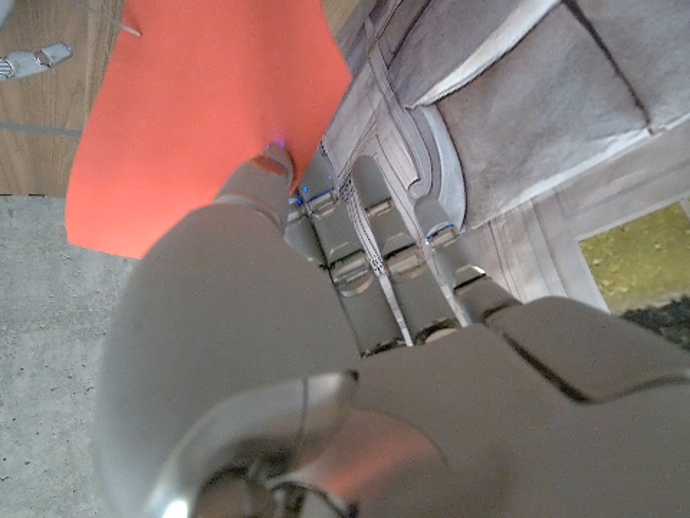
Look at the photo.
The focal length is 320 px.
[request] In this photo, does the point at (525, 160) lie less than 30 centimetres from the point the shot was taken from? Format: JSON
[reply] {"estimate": false}
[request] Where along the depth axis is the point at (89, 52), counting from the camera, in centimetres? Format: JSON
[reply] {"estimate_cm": 44.7}
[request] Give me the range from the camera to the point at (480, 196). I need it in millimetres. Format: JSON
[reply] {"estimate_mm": 429}
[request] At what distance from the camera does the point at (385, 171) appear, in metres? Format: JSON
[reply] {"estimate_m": 0.515}
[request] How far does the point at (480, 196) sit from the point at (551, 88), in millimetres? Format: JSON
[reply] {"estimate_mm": 124}
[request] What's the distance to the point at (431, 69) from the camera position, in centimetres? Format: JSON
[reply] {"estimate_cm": 43.6}
